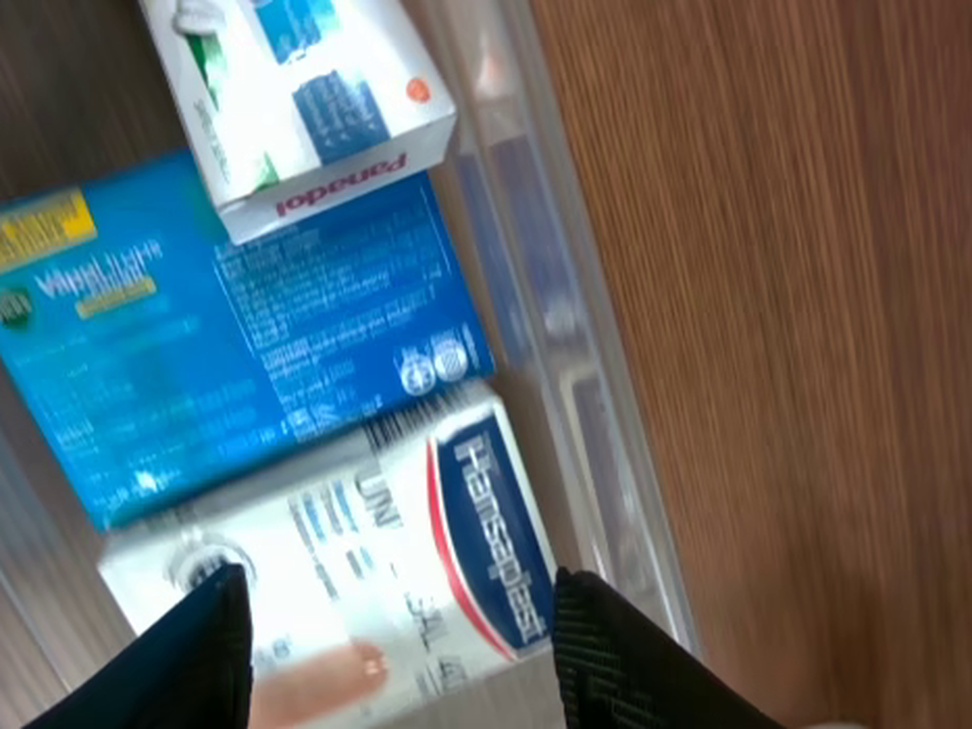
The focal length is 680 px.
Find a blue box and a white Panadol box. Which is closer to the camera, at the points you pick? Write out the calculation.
Blue box: pixel (198, 350), depth ≈ 16.3 cm
White Panadol box: pixel (309, 90), depth ≈ 13.9 cm
Compare the depths: 13.9 < 16.3
Answer: white Panadol box
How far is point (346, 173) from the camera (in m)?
0.149
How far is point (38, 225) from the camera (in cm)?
15.2
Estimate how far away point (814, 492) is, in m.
0.247
